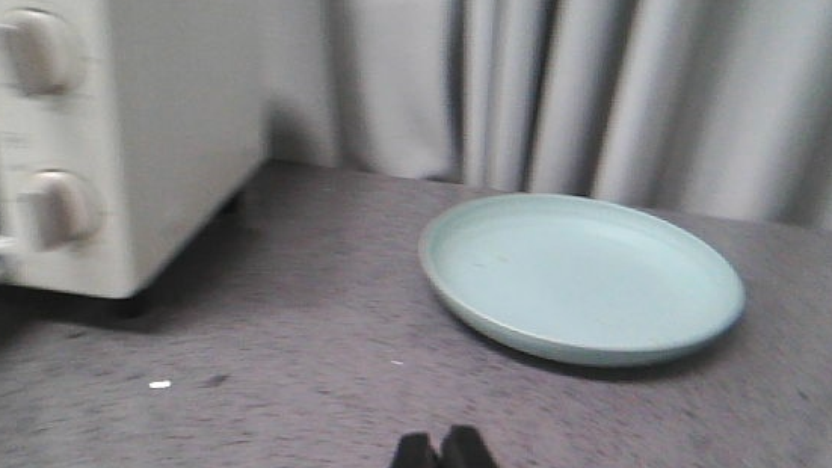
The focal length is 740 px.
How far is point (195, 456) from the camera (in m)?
0.339
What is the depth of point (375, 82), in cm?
63.4
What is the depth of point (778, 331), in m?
0.478
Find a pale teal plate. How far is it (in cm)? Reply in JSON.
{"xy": [568, 278], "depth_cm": 50.4}
